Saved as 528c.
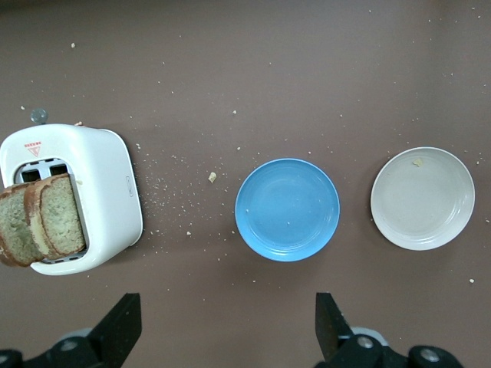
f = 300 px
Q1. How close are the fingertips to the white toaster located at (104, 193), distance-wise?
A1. Approximately 35.3 centimetres

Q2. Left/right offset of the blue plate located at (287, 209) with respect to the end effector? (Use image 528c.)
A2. Right: 8.7 centimetres

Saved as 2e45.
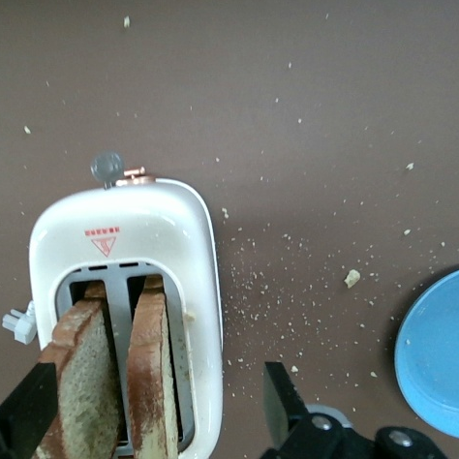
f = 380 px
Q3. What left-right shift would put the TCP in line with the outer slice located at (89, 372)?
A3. Left: 5.0 centimetres

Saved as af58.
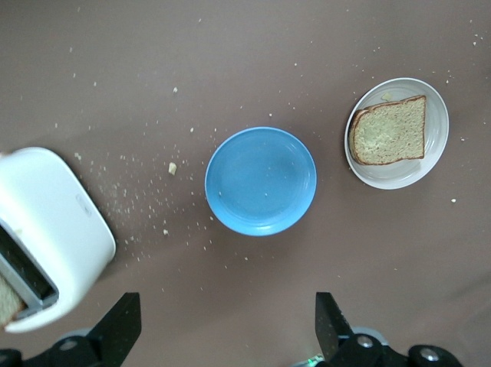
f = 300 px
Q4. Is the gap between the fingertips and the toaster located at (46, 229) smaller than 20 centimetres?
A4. No

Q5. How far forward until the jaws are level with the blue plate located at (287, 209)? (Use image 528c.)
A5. Approximately 41.4 centimetres

